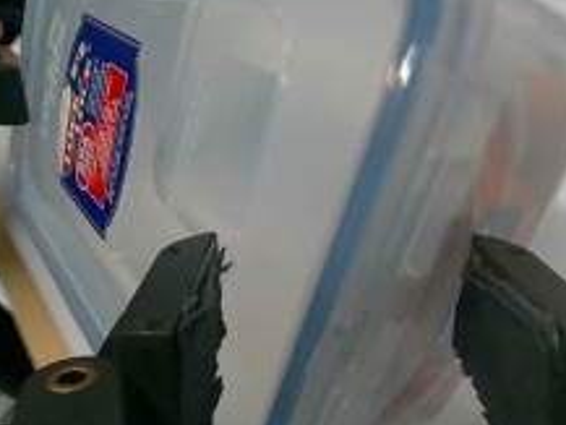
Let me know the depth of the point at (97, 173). 20.6 centimetres.
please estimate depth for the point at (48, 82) 22.6 centimetres.
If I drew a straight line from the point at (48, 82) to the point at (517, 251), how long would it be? 19.5 centimetres.
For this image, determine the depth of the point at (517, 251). 9.4 centimetres.
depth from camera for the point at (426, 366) 12.0 centimetres.
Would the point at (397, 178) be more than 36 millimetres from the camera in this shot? Yes.
